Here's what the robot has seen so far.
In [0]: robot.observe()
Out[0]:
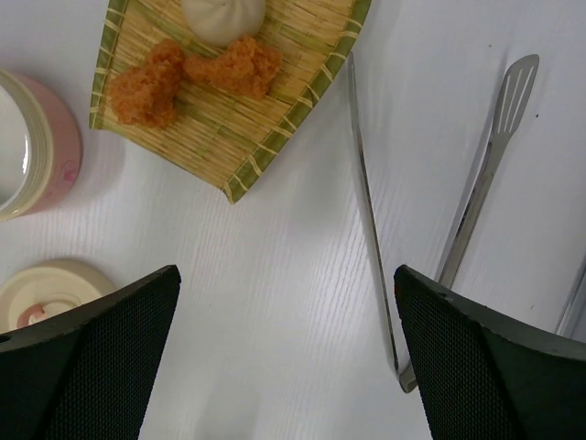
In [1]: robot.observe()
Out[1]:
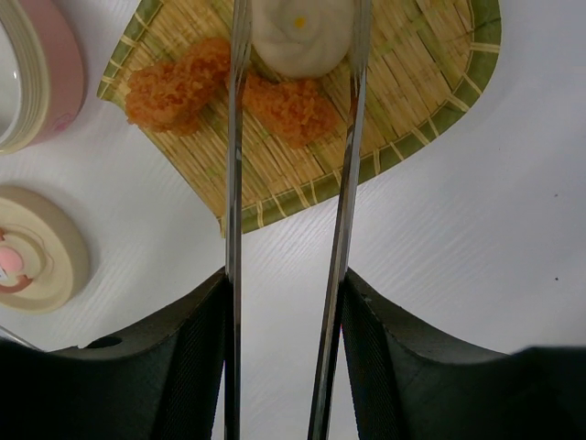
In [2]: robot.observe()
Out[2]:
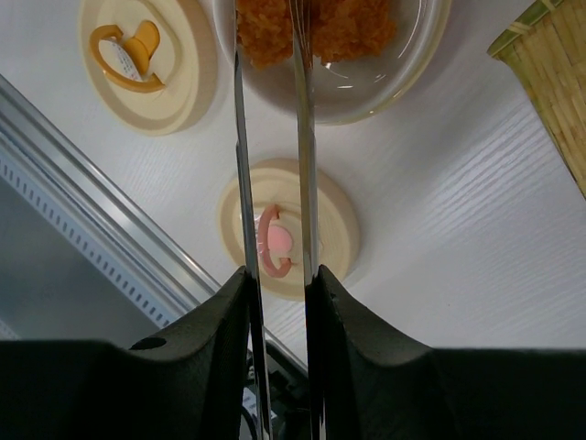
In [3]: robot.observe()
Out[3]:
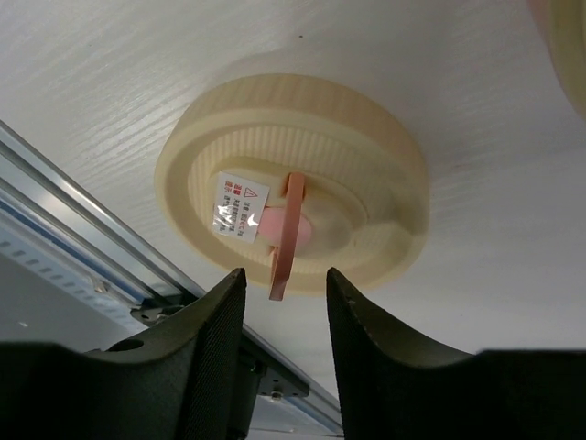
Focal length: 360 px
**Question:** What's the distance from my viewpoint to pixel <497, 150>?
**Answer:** 12.6 centimetres

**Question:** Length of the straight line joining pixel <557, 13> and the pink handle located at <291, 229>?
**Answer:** 9.5 centimetres

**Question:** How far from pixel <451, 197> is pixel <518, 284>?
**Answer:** 7.5 centimetres

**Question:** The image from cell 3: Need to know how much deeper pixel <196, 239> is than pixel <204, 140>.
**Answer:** 4.8 centimetres

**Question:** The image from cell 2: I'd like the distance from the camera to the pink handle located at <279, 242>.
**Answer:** 27.5 centimetres

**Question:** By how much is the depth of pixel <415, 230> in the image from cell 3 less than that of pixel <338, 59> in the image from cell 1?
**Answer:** 6.9 centimetres

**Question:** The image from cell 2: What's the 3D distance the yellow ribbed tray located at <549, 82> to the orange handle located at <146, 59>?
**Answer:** 24.7 centimetres

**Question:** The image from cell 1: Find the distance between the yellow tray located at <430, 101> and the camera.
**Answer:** 20.7 centimetres

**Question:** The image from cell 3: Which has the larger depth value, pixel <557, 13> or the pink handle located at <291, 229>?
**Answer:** the pink handle located at <291, 229>

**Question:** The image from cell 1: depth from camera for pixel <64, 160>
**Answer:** 27.6 centimetres

